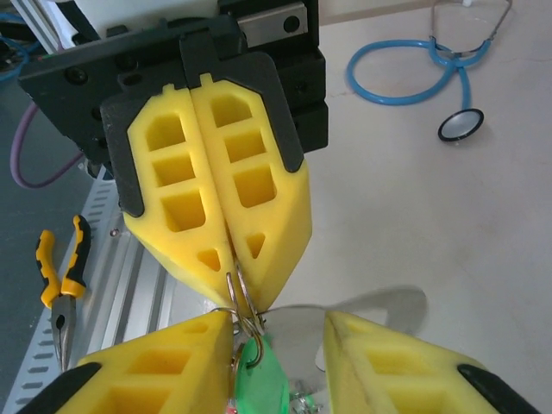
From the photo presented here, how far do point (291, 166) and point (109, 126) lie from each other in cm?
5.4

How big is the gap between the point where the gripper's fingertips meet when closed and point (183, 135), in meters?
0.062

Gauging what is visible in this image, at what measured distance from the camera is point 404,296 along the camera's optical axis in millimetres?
272

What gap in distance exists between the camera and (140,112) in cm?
9.8

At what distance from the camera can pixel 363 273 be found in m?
0.289

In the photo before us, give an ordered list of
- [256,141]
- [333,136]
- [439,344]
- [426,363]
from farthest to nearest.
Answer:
[333,136]
[439,344]
[256,141]
[426,363]

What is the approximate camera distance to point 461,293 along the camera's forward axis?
26.6 centimetres

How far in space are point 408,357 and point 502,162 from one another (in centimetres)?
34.2

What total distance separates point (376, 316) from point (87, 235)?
0.290 m

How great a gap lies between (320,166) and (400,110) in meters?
0.128

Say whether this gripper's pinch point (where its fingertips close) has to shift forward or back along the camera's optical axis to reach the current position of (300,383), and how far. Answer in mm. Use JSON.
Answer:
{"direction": "forward", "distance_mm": 150}

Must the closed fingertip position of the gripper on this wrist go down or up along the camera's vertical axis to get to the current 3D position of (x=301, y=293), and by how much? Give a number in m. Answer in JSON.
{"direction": "down", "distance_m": 0.040}

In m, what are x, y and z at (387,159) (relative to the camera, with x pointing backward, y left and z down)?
(-0.363, -0.122, -0.051)

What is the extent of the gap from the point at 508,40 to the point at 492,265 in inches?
14.09

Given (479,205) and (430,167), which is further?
(430,167)

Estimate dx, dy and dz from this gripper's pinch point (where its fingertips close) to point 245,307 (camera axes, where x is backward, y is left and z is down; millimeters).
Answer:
(11, 8, -9)

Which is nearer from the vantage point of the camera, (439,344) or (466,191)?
(439,344)

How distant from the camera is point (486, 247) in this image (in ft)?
0.936

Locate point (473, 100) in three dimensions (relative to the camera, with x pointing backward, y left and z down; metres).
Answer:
(-0.398, -0.236, -0.126)

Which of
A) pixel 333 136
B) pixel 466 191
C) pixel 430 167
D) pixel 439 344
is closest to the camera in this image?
pixel 439 344

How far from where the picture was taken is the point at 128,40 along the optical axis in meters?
0.107

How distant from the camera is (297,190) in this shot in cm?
9.0

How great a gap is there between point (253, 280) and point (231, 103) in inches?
2.08

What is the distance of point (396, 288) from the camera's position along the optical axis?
0.909 ft

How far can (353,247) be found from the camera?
0.306 meters

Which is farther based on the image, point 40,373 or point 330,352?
point 40,373

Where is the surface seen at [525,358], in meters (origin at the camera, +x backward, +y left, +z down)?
(-0.233, -0.174, 0.105)
